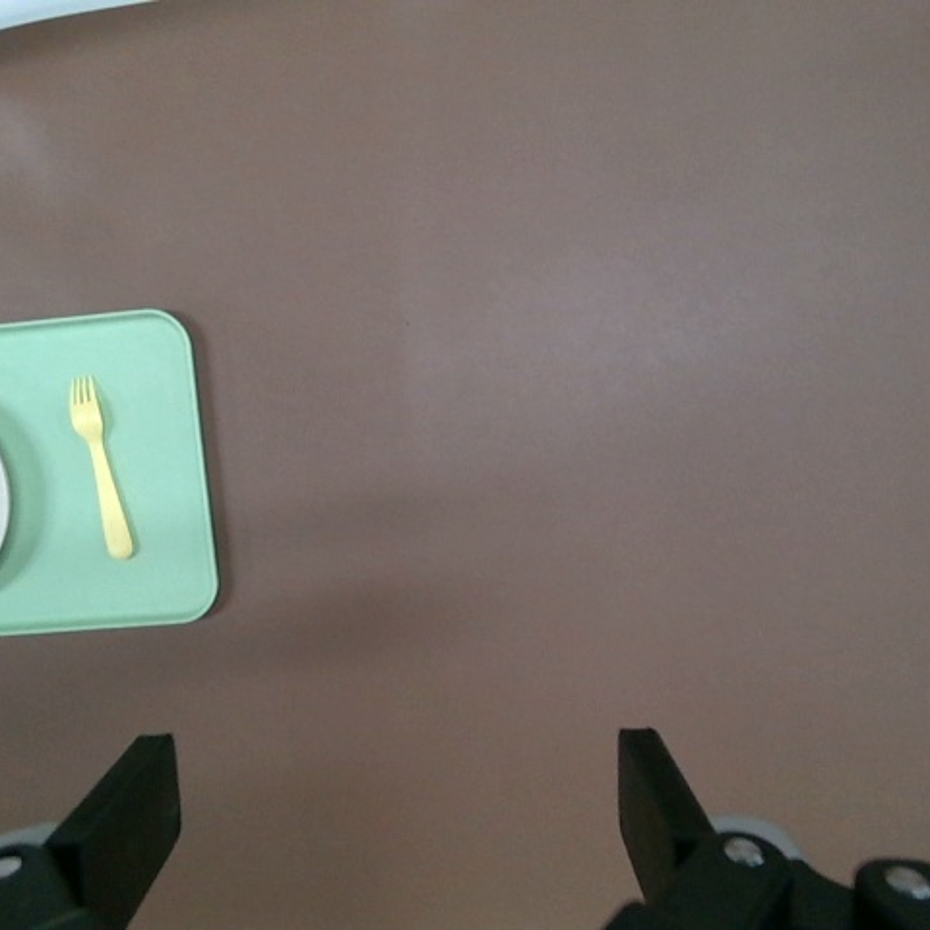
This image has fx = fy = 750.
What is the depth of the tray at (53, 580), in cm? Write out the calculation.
True size ≈ 26.5 cm
Opposite edges: (0, 326), (22, 631)
Size in the image = √((22 - 0)² + (631 - 326)²) = 306 px
Distance = focal length × true size / size in the image = 750 × 26.5 / 306 = 65.0 cm
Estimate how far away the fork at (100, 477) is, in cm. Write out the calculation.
True size ≈ 15.8 cm
Opposite edges: (77, 378), (120, 559)
Size in the image = √((120 - 77)² + (559 - 378)²) = 186 px
Distance = focal length × true size / size in the image = 750 × 15.8 / 186 = 63.7 cm
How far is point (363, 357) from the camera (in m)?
0.619
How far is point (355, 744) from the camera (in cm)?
65.0
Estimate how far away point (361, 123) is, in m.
0.602
